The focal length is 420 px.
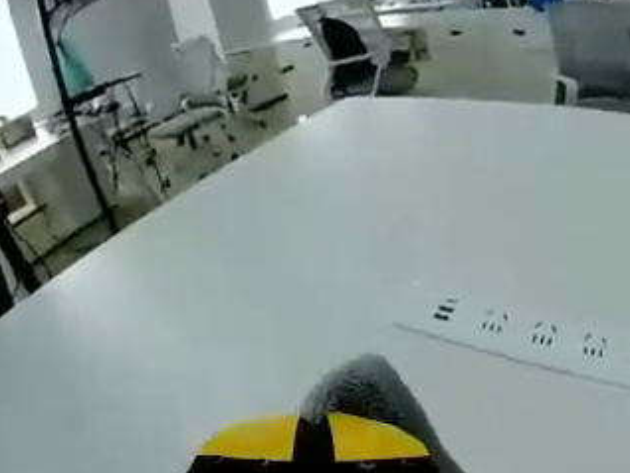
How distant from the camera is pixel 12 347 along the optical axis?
15.38 inches

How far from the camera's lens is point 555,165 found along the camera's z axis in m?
0.49

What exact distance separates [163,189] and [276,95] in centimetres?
161.9

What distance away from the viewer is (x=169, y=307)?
1.337 feet

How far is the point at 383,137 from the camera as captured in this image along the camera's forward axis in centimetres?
68.8

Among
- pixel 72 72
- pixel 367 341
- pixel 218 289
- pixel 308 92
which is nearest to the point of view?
pixel 367 341

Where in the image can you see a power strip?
(579, 347)

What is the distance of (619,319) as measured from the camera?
26.2 centimetres

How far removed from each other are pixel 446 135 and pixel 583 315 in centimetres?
42.9

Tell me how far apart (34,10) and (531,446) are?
490.7 cm

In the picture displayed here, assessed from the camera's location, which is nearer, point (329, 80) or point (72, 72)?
point (72, 72)

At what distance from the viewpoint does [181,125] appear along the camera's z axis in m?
2.74

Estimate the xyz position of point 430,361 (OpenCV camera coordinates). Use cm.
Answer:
(8.4, 9.1, 28.7)

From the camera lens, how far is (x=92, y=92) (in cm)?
145.4

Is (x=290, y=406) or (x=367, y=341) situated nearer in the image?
(x=290, y=406)

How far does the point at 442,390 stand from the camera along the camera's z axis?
0.860ft

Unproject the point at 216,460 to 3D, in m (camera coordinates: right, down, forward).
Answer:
(-0.021, 0.050, 0.082)

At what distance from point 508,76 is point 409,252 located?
2.14 metres
